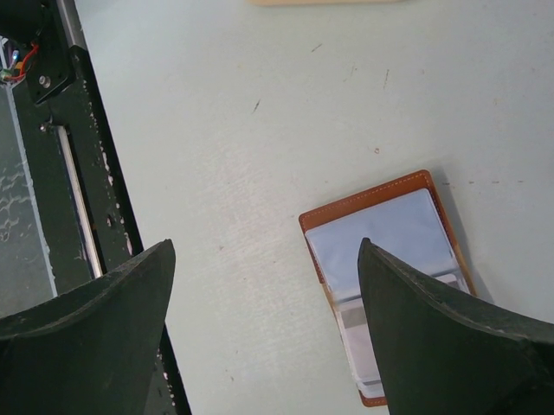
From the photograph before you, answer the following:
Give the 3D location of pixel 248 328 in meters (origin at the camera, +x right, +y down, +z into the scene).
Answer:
(-0.025, 0.107, 0.331)

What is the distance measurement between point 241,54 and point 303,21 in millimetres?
64

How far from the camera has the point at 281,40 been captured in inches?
13.12

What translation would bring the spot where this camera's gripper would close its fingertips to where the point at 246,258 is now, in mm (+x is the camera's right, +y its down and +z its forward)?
(-23, 29, 186)

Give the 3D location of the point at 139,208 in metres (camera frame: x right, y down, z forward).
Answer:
(-0.143, 0.001, 0.385)

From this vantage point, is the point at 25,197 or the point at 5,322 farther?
the point at 25,197

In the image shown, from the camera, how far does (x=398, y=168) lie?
0.949ft

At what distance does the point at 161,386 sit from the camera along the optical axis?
1.186 ft

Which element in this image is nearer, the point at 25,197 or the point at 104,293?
the point at 104,293

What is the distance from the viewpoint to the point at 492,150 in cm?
26.6

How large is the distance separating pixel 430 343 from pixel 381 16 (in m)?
0.288

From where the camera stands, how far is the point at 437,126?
0.918ft

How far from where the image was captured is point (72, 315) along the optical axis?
0.076 meters

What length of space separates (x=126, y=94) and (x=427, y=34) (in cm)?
30.1

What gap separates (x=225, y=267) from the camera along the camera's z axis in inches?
13.51

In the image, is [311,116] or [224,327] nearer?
[311,116]

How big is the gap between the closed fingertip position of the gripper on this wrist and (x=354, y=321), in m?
0.159

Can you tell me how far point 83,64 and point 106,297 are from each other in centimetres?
43.4

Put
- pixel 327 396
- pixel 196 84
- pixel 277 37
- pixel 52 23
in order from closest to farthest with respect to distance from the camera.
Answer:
pixel 327 396, pixel 277 37, pixel 196 84, pixel 52 23

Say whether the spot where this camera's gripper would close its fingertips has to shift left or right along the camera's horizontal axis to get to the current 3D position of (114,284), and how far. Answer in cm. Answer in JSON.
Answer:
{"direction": "left", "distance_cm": 3.8}

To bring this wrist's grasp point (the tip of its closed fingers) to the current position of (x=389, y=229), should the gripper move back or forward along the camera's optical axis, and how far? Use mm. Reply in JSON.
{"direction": "forward", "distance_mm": 122}

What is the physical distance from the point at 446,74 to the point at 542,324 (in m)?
0.249

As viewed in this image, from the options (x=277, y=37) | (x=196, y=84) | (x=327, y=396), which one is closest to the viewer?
(x=327, y=396)

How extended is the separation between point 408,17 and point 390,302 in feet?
0.858

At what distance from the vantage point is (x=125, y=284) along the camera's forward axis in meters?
0.098

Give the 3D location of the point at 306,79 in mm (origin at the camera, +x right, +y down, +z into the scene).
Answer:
(25, -110, 322)

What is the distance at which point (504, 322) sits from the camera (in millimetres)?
75
